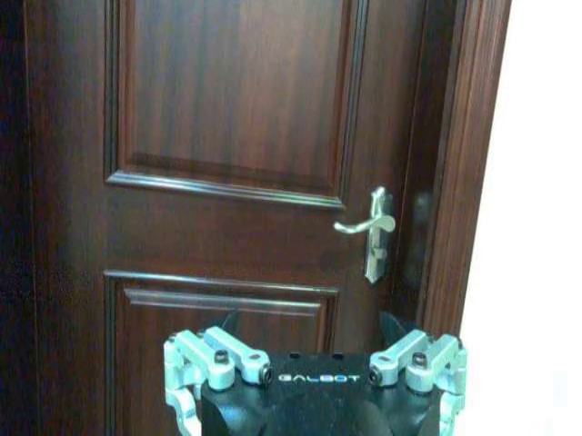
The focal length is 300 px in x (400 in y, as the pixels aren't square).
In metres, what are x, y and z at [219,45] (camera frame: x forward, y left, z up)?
(0.577, 0.148, 0.257)

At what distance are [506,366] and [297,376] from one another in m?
0.653

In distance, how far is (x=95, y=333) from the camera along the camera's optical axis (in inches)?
24.53

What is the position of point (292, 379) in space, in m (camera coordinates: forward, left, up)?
(0.156, 0.002, -0.062)

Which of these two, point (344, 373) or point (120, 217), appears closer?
point (344, 373)

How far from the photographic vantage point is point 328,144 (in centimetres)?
62.0

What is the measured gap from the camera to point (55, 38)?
1.791 ft

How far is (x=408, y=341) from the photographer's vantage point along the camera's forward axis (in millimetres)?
165

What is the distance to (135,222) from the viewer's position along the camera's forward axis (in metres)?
0.602

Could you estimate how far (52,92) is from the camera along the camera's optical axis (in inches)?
21.92

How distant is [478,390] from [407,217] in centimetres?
30.8

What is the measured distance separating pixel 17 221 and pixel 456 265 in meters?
0.811

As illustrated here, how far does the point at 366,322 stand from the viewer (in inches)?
26.53

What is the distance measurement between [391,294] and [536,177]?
32.2cm

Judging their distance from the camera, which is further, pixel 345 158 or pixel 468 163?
pixel 345 158

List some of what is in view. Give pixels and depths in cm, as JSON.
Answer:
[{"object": "dark wood panelled door", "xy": [227, 181], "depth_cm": 60.9}, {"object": "silver lever handle", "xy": [373, 227], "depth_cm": 63.9}]

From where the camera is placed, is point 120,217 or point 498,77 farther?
point 120,217

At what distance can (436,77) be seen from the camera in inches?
22.03
